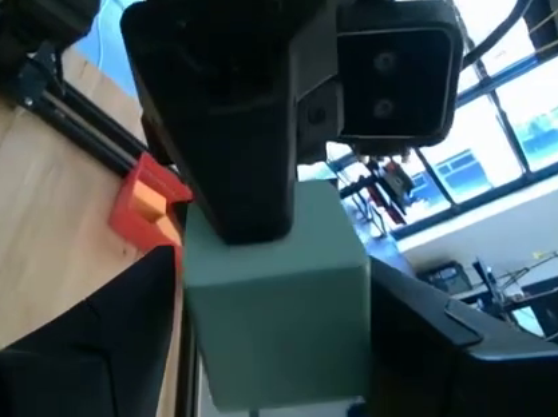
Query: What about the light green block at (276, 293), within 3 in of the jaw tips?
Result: Yes
